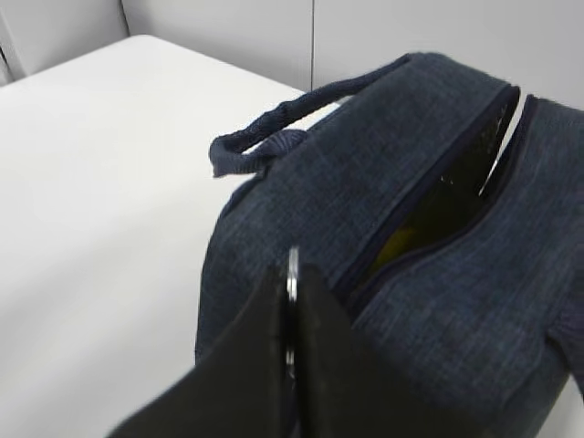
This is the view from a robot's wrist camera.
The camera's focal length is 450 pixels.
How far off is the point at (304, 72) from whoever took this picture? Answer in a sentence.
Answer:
The camera sees the point at (304, 72) at a depth of 681 millimeters.
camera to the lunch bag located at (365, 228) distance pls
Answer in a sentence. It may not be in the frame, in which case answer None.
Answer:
The z-distance from the camera to the lunch bag located at (365, 228) is 148 millimeters.
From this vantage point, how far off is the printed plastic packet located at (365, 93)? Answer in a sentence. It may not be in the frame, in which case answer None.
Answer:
None
